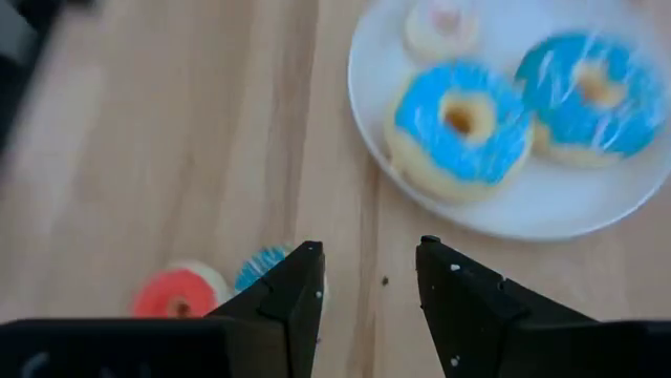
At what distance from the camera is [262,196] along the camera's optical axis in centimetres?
19.8

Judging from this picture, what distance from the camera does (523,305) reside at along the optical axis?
64 mm

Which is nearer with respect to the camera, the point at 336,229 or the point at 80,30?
the point at 336,229

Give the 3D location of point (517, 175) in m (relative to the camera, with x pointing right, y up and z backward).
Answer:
(0.101, 0.009, -0.191)

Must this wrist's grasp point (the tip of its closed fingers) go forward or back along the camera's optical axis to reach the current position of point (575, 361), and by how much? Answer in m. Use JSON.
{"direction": "back", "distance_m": 0.064}

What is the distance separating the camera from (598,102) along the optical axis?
0.184m

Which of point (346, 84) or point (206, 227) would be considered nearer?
point (206, 227)

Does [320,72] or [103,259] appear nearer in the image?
[103,259]

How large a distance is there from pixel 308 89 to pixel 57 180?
15.9 cm

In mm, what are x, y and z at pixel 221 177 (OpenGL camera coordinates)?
(-68, 8, -201)

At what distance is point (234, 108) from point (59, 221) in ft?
0.387

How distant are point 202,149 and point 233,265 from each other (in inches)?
2.87

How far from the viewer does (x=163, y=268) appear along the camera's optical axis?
0.606ft

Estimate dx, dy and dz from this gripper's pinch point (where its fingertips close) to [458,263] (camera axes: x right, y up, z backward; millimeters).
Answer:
(20, 1, 25)

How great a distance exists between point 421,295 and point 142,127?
19.6 centimetres

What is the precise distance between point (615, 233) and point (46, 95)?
1.171ft

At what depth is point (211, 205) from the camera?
0.643ft

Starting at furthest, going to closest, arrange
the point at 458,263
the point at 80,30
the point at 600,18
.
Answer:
1. the point at 80,30
2. the point at 600,18
3. the point at 458,263

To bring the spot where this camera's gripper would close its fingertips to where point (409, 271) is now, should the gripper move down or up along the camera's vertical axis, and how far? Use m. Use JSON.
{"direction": "down", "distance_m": 0.025}

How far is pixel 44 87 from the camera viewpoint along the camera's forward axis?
218 mm

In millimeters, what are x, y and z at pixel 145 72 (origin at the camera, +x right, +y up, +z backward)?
(-126, 78, -223)

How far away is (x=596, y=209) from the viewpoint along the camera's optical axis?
0.185 meters

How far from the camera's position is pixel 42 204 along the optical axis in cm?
19.4

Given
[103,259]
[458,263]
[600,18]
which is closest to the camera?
[458,263]

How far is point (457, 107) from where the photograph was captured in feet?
0.593

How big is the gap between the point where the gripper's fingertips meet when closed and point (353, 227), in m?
0.084

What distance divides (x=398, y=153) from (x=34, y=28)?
262mm
